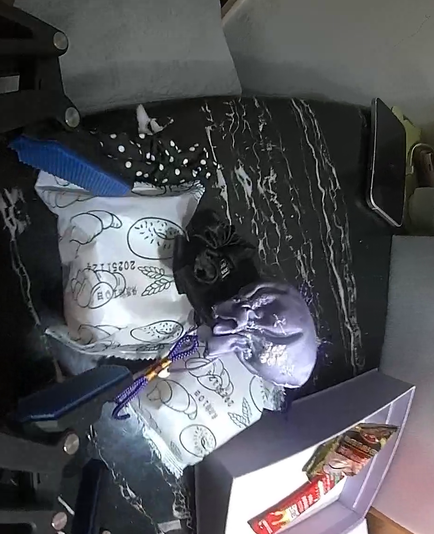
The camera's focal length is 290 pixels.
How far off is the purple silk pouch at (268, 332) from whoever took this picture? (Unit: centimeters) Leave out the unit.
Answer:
15.1
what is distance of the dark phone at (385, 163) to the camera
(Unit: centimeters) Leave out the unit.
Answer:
28.7
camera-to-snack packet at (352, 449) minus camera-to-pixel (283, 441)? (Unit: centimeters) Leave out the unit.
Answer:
5.5
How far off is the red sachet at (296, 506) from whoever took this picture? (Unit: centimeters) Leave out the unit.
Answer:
26.2
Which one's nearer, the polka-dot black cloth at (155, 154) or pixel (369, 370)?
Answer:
polka-dot black cloth at (155, 154)
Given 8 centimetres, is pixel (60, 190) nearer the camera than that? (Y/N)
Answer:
N
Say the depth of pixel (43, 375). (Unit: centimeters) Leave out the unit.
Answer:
16.0
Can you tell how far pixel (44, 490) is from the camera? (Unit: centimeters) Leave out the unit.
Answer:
5.4
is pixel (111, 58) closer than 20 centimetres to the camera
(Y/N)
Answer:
N
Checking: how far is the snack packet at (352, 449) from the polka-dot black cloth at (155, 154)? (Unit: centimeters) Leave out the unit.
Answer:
33.4
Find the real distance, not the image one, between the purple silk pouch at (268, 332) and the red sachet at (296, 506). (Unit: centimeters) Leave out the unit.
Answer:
29.5
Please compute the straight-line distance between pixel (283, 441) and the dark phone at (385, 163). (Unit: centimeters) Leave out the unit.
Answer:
31.2
